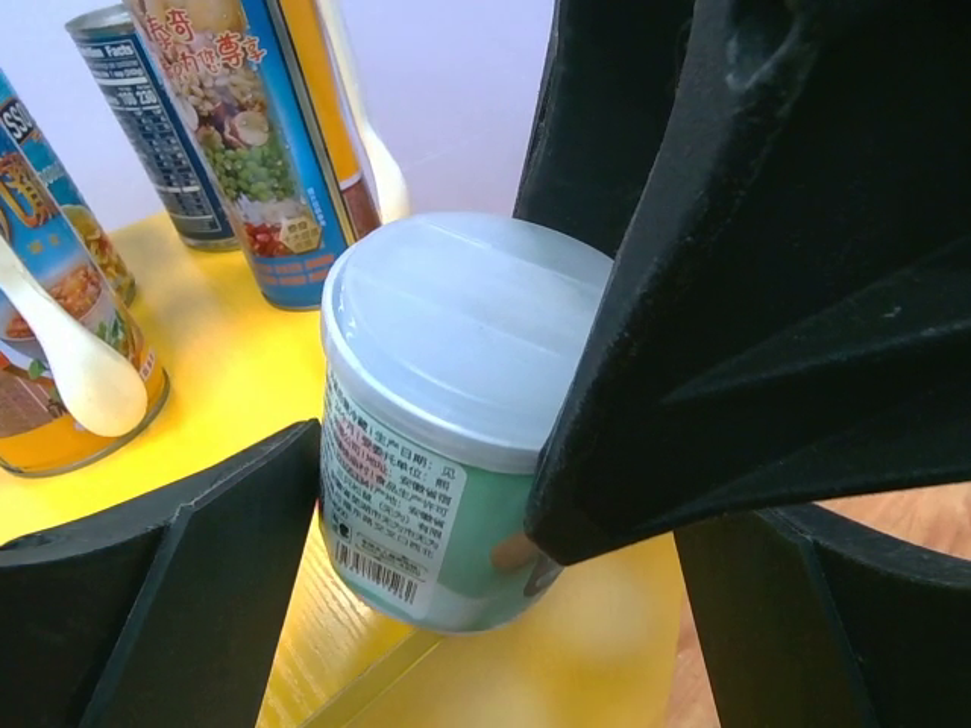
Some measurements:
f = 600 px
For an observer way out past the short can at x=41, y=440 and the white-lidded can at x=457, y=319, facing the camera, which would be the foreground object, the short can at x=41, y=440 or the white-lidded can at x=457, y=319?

the short can

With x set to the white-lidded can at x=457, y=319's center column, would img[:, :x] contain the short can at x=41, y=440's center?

yes

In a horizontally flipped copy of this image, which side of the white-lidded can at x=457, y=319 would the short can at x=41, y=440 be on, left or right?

right

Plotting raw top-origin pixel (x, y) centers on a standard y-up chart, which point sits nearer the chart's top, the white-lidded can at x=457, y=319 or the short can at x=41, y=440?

the short can

